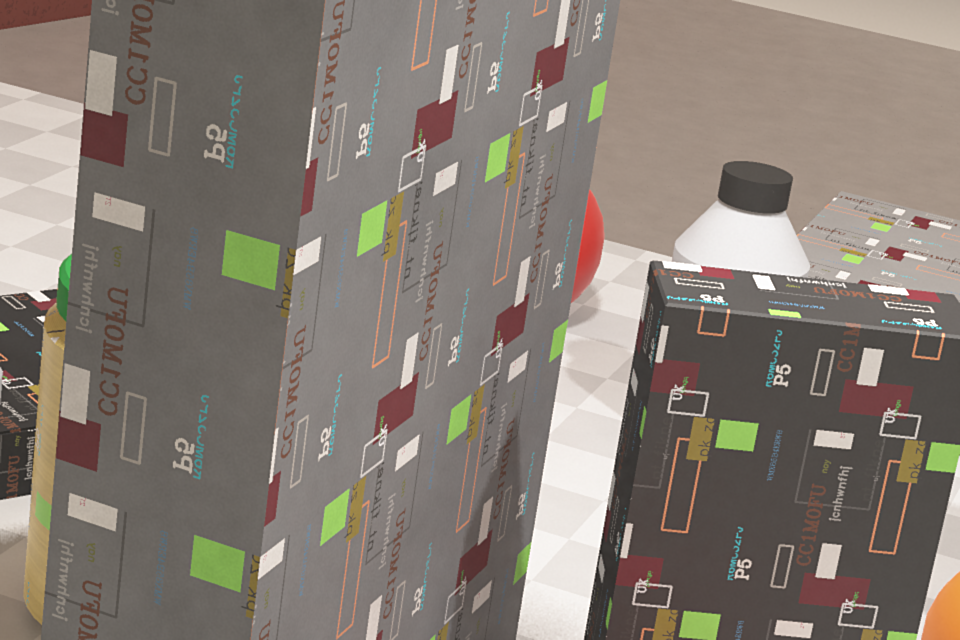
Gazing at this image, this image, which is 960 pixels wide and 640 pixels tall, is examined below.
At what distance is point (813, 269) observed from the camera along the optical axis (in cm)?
107.3

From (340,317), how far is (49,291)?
0.443 metres

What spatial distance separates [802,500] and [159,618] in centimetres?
19.9

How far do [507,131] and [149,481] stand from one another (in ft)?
0.496

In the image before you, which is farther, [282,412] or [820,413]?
[820,413]

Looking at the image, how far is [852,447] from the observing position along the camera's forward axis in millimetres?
680

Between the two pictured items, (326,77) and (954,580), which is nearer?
(326,77)

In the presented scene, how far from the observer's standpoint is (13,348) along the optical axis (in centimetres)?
93.9

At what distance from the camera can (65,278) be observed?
29.62 inches

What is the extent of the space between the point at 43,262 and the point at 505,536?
422mm

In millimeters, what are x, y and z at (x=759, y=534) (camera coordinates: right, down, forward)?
(83, 63, 689)

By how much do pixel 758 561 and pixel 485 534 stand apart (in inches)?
3.74

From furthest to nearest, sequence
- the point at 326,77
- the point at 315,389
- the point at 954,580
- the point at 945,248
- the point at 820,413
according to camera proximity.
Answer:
the point at 945,248, the point at 954,580, the point at 820,413, the point at 315,389, the point at 326,77

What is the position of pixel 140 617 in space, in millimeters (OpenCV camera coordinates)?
(-87, 76, 599)

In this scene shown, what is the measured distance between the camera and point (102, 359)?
58.0 centimetres

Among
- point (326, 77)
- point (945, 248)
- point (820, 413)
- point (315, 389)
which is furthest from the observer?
point (945, 248)

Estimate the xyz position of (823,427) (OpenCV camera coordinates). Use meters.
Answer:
(0.100, 0.031, 0.677)

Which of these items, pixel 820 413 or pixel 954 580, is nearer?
pixel 820 413

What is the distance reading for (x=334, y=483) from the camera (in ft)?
2.004

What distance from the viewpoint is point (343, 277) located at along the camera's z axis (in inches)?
22.82

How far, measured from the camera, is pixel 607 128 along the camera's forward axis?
14.240 feet

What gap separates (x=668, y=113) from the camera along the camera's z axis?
4.497m

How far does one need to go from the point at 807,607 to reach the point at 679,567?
0.042 metres
